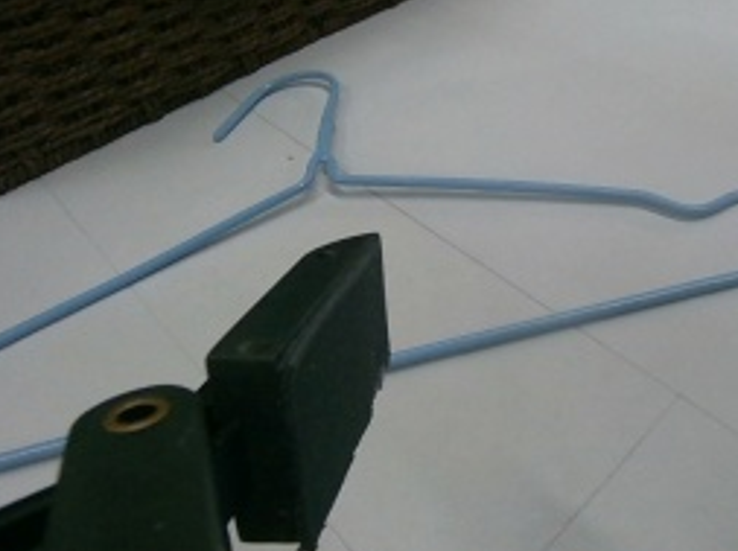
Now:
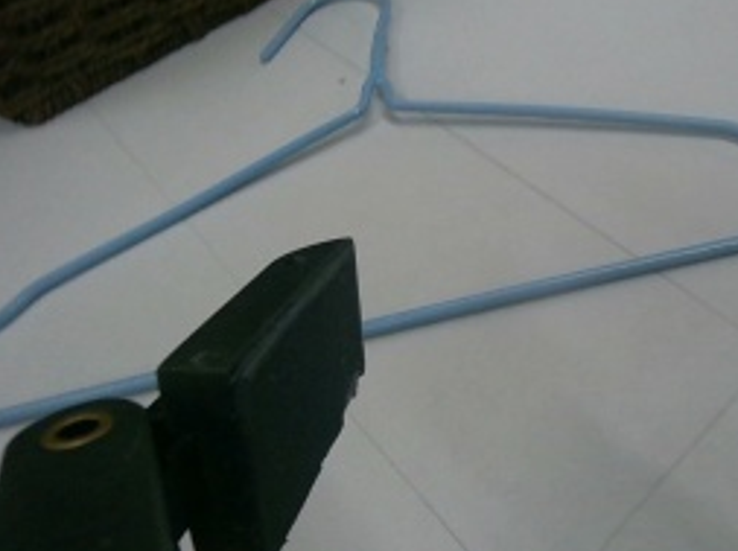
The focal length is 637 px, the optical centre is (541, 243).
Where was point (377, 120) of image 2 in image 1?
[321, 193]
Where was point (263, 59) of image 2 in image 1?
[217, 139]
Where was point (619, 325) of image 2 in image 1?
[539, 375]
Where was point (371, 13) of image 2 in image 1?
[322, 97]
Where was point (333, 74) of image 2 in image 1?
[283, 152]
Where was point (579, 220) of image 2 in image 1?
[505, 280]
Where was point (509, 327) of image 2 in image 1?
[435, 380]
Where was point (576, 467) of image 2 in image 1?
[493, 508]
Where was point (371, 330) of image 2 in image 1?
hidden
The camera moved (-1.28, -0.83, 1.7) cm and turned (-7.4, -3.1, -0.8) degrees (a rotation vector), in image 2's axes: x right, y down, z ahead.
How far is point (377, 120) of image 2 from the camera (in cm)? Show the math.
Same point in image 1: (321, 193)
Lens distortion: small
With the camera's turn undone = (321, 193) rotated by (7.4, 3.1, 0.8) degrees = (356, 108)
Disparity in x = 356 − 377 = -21 px
Pixels from centre = 356 − 541 = -185 px
Depth = (focal length × move right − pixels from centre × move ahead) ÷ disparity = (637 × (-1.28) − (-185) × 1.7) ÷ (-21) = (-815.36 − (-314.5)) ÷ (-21) = -500.86 ÷ (-21) = 23.9 cm
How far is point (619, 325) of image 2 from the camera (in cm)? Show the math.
Same point in image 1: (539, 375)
Lens distortion: small
With the camera's turn undone = (539, 375) rotated by (7.4, 3.1, 0.8) degrees = (572, 291)
Disparity in x = 572 − 619 = -47 px
Pixels from centre = 572 − 541 = 31 px
Depth = (focal length × move right − pixels from centre × move ahead) ÷ disparity = (637 × (-1.28) − 31 × 1.7) ÷ (-47) = (-815.36 − 52.7) ÷ (-47) = -868.06 ÷ (-47) = 18.5 cm
